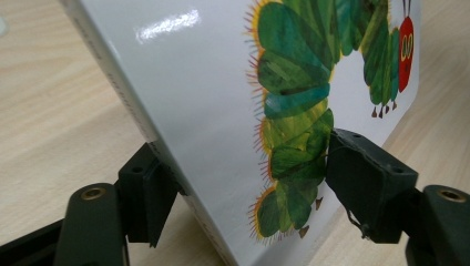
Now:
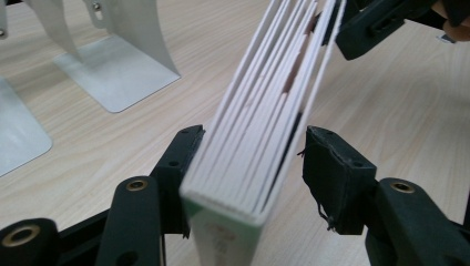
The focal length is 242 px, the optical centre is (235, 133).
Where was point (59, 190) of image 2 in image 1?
[7, 82]
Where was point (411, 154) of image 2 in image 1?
[429, 121]
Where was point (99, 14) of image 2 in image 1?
out of view
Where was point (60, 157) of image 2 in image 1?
[14, 47]
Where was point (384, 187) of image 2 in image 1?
on the gripper
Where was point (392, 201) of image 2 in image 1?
on the gripper
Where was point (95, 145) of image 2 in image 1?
[63, 42]
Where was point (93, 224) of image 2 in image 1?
on the gripper
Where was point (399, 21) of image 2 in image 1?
moved
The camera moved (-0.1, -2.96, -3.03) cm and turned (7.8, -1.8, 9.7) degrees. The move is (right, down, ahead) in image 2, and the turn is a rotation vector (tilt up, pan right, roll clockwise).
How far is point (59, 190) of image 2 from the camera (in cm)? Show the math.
Match in image 1: (7, 82)
Lens distortion: small
Without the rotation = (7, 82) rotated by (-7.8, 1.8, -9.7) degrees = (20, 153)
Shift in x = 20 − 59 = -39 px
Pixels from centre = 20 − 235 = -215 px
Depth = (focal length × move right − pixels from centre × move ahead) ÷ shift = (242 × (-0.1) − (-215) × (-3.03)) ÷ (-39) = (-24.2 − 651.45) ÷ (-39) = -675.65 ÷ (-39) = 17.3 cm
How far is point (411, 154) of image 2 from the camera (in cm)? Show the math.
Match in image 1: (429, 121)
Lens distortion: small
Without the rotation = (429, 121) rotated by (-7.8, 1.8, -9.7) degrees = (438, 120)
Shift in y = 120 − 154 = -34 px
Pixels from centre = 120 − 133 = -13 px
Depth = (focal length × move down − pixels from centre × move ahead) ÷ shift = (242 × (-2.96) − (-13) × (-3.03)) ÷ (-34) = (-716.32 − 39.39) ÷ (-34) = -755.71 ÷ (-34) = 22.2 cm
